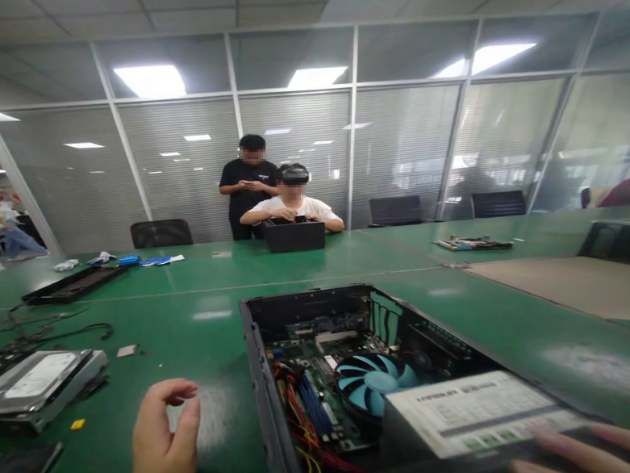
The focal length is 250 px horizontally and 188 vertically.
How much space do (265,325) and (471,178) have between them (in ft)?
23.694

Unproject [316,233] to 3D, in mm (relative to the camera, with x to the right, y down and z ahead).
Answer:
(-3, -18, 1346)

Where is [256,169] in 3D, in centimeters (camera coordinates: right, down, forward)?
(-49.8, -72.7, 212.9)

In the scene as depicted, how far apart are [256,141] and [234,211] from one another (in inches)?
29.55

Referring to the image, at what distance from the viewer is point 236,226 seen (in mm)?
2276

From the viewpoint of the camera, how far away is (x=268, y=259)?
1226mm

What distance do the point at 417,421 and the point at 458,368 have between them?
0.462ft

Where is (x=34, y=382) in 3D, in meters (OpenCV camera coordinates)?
(-0.454, 0.315, 0.288)

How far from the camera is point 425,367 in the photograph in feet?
1.181

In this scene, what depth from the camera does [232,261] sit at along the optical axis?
1187mm

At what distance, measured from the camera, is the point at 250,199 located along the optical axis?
2.257 m

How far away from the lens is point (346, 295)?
533 millimetres

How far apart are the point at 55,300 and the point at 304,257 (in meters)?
1.039

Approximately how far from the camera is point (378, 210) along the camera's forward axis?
271.7cm

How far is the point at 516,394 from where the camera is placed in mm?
256

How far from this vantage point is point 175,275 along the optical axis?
3.256ft
